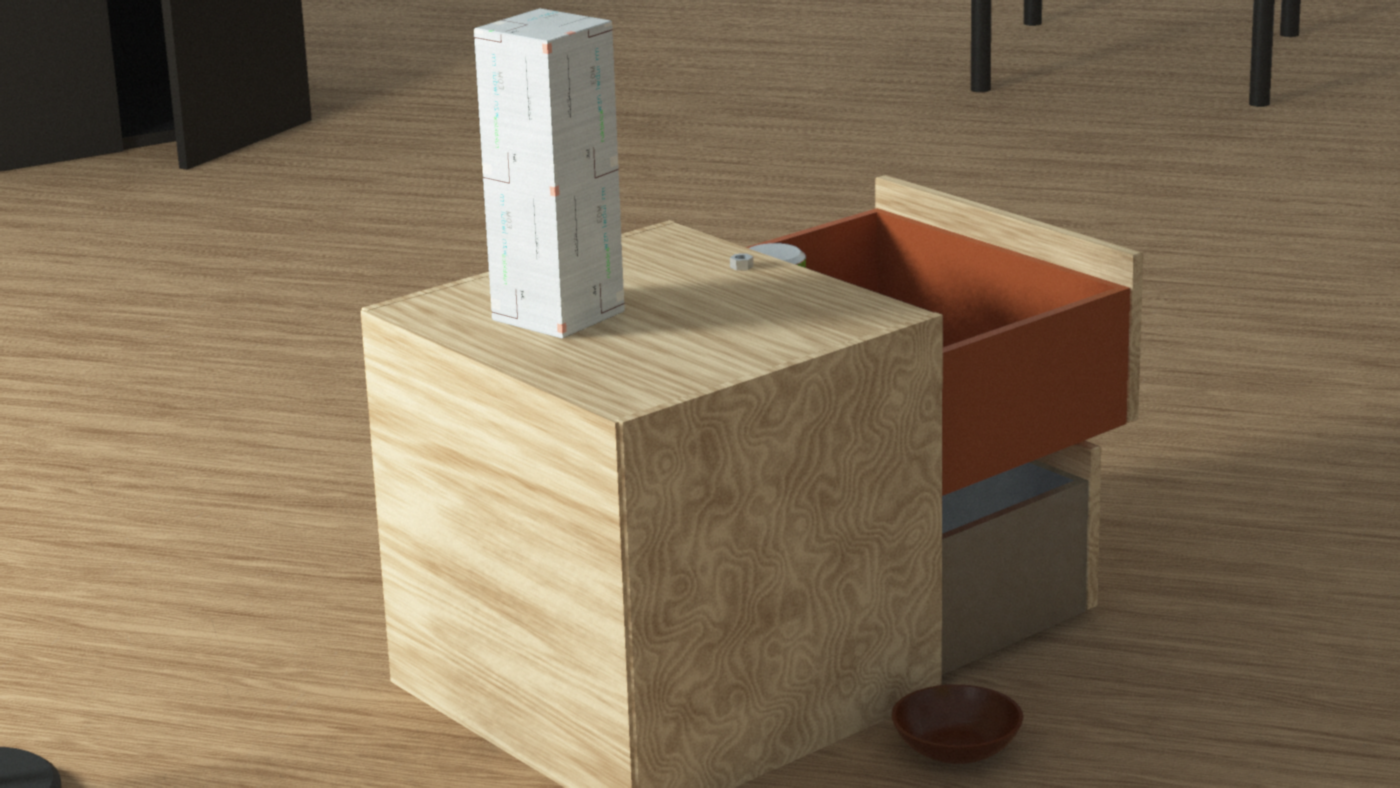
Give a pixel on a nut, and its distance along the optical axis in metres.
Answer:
[741,262], 2.135 metres

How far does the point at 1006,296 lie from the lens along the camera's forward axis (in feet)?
7.495

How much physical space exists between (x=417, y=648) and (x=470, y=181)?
1.391 metres

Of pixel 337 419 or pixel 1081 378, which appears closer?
pixel 1081 378

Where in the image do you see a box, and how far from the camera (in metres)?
(550, 170), 1.962 metres

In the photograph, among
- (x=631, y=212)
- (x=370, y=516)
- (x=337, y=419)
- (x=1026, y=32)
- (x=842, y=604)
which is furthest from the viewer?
(x=1026, y=32)

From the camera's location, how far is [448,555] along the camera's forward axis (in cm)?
207.2

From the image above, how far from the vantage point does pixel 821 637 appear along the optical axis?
2.038 m

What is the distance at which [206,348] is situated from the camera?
2921 mm

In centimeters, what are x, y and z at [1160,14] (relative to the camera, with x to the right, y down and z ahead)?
(69.7, -57.5, 414.6)

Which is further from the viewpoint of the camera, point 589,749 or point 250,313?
point 250,313

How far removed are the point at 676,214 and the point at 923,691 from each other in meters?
1.306

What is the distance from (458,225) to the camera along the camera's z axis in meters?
3.289

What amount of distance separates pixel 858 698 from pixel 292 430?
0.830m

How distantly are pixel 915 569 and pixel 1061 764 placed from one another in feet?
0.601

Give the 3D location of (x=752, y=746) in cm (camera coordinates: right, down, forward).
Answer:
(3.9, 26.0, 202.1)

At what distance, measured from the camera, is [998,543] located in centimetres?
216.1

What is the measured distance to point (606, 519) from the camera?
1.891 metres

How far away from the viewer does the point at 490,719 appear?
2.087 meters
